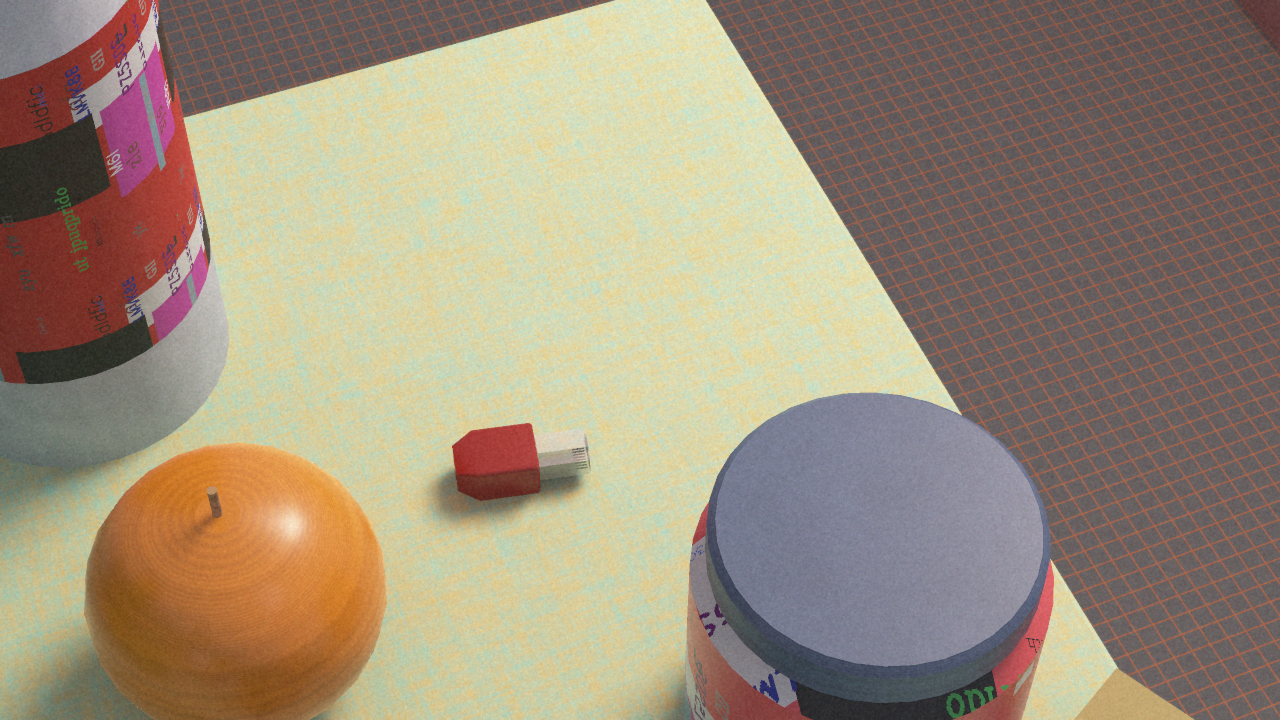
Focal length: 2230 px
- Which has more distance from the camera: the plug near (x=516, y=460) or the jar near (x=867, y=570)?
Options: the jar | the plug
- the plug
- Is pixel (x=1059, y=687) or pixel (x=851, y=76) the nearer one?
Options: pixel (x=1059, y=687) | pixel (x=851, y=76)
- pixel (x=1059, y=687)
- Pixel (x=1258, y=91) nearer to the lens than pixel (x=308, y=469)?
Options: Yes | No
- No
- Give me the range from the camera to pixel (x=134, y=154).
Options: 287 millimeters | 1162 millimeters | 577 millimeters | 2338 millimeters
- 577 millimeters
